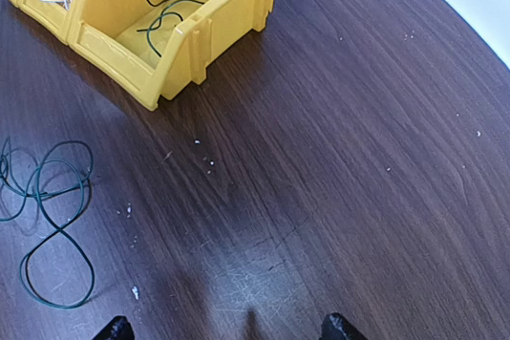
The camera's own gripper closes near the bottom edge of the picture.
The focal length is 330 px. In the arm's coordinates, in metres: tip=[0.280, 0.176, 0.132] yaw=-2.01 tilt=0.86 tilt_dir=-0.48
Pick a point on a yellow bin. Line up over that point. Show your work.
Yellow bin: at (110, 10)
Spot straight below the gripper: (220, 320)
Offset right in the picture ≈ -0.102 m
Offset up in the picture ≈ 0.256 m
Picture right, in the arm's axes = (cos(yaw), sin(yaw)) = (cos(-2.01), sin(-2.01)) = (-0.425, -0.905)
Picture up, in the arm's axes = (-sin(yaw), cos(yaw)) = (0.905, -0.425)
Move = offset right * picture right + offset up * picture up = -0.102 * (-0.425, -0.905) + 0.256 * (0.905, -0.425) = (0.275, -0.016) m
Target = tip + move = (0.280, 0.176) + (0.275, -0.016) = (0.555, 0.160) m
Distance to move = sqrt(0.275^2 + (-0.016)^2) = 0.275 m
Lined up before the move (within 0.02 m)? 0.275 >= 0.02, so no
